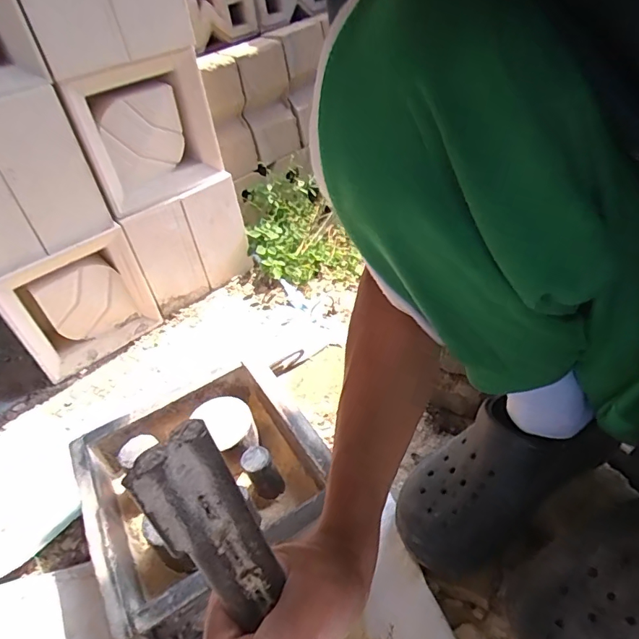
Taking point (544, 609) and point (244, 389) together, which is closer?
point (544, 609)

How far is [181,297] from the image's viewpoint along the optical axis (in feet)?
2.820

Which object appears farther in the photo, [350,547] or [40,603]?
[40,603]

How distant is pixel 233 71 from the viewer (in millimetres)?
847

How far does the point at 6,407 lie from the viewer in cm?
71.0

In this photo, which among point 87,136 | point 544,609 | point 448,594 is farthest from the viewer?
point 87,136

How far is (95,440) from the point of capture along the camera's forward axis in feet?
1.734

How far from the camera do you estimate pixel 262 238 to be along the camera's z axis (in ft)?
2.957

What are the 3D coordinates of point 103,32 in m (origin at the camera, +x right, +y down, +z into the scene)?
(-0.289, -0.385, 0.623)

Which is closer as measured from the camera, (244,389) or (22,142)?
(244,389)

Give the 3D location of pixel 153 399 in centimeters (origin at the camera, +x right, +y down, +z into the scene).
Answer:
(-26.2, 12.6, 73.5)

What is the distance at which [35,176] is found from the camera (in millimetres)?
738

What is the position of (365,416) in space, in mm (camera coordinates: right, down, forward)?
(33, 68, 330)

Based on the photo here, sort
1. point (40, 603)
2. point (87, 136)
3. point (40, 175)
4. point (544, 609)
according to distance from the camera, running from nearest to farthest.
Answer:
point (544, 609) < point (40, 603) < point (87, 136) < point (40, 175)

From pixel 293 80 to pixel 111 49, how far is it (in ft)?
1.223

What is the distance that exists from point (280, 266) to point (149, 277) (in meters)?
0.232

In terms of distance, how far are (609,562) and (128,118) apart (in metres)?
0.807

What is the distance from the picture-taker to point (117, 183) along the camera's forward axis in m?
0.738

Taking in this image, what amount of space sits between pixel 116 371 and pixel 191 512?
0.636 meters

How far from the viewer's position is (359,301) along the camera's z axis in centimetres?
40.9

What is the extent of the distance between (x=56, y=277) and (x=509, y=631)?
72.2cm

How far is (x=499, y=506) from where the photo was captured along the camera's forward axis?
46.0 cm

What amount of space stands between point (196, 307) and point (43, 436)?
320 mm
